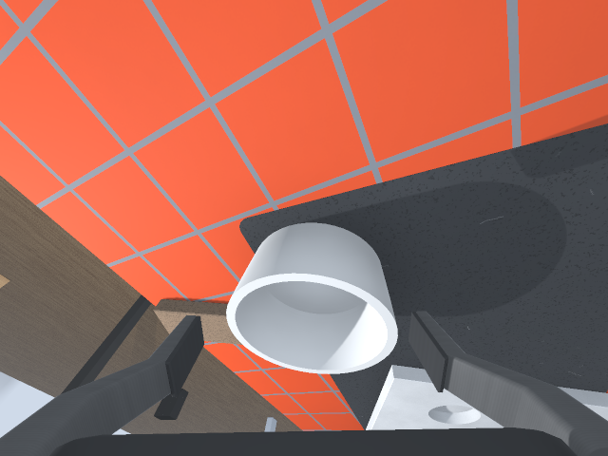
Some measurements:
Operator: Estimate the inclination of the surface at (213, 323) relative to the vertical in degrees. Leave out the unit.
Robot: 90
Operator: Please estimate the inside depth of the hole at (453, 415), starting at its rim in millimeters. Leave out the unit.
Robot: 10
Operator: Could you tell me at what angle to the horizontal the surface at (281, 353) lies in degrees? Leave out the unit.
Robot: 87
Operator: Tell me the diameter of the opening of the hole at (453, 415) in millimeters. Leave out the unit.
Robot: 45
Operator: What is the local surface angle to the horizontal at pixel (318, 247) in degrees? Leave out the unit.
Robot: 86
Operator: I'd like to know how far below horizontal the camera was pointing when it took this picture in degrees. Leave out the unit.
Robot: 53
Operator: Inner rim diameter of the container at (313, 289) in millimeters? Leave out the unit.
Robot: 82
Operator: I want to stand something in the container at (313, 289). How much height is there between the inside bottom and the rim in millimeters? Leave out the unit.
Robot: 39
